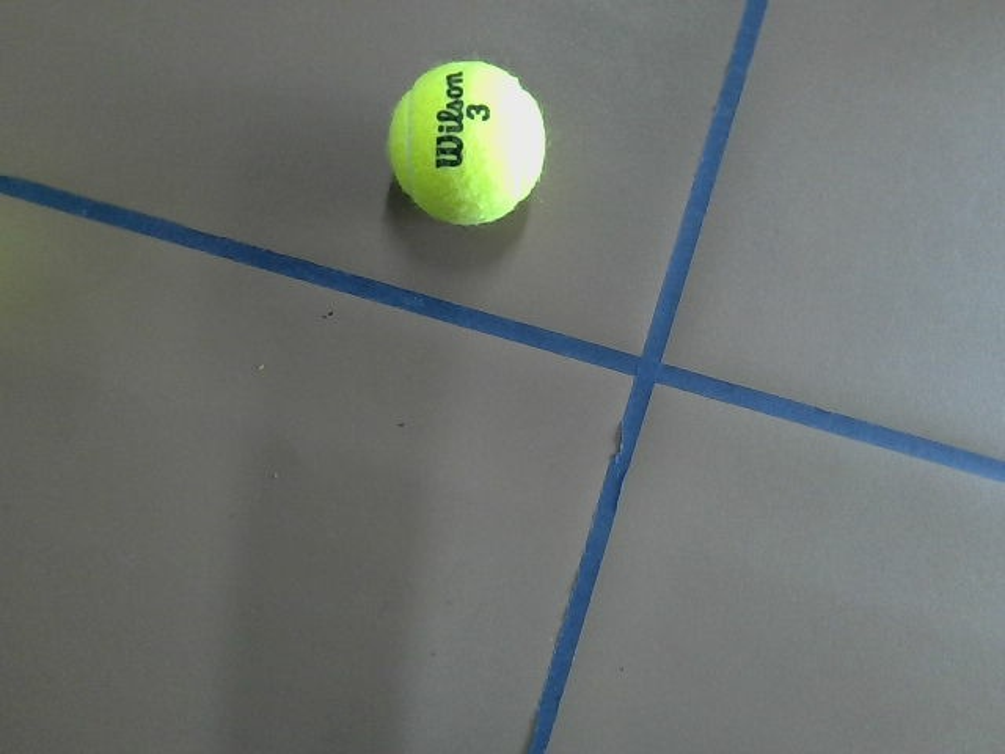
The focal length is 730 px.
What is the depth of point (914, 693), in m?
0.361
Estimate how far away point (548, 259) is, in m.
0.357
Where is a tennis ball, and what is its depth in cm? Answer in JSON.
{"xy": [465, 140], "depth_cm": 29.2}
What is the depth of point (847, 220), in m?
0.355
